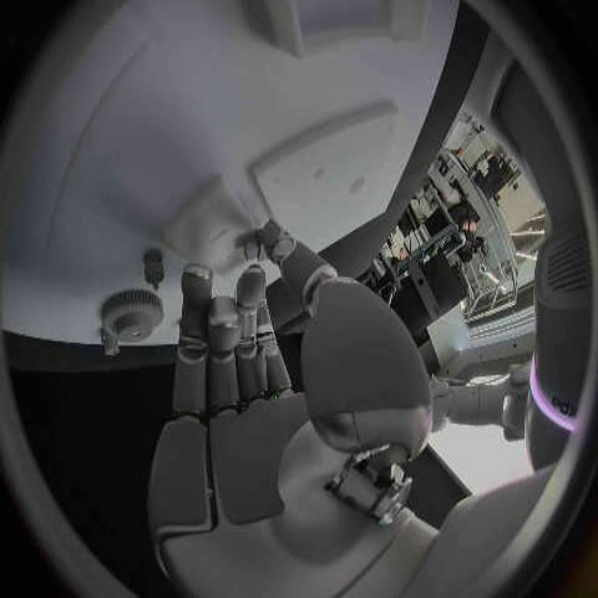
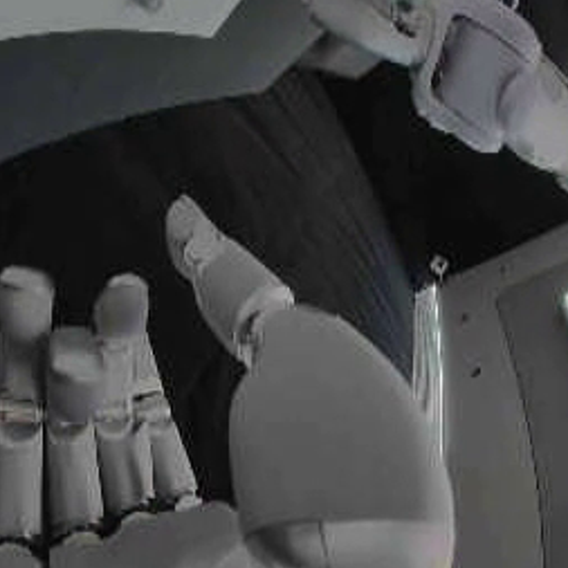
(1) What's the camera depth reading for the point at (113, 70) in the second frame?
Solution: About 247 mm
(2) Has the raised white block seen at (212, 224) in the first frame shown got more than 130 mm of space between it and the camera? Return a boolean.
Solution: False
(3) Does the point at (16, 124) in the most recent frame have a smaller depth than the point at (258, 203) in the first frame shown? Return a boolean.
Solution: False
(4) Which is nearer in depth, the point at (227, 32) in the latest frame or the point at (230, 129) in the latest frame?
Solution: The point at (227, 32) in the latest frame
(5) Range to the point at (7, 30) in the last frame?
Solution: About 110 mm
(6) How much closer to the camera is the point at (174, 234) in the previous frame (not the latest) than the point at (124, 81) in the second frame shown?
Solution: 195 mm
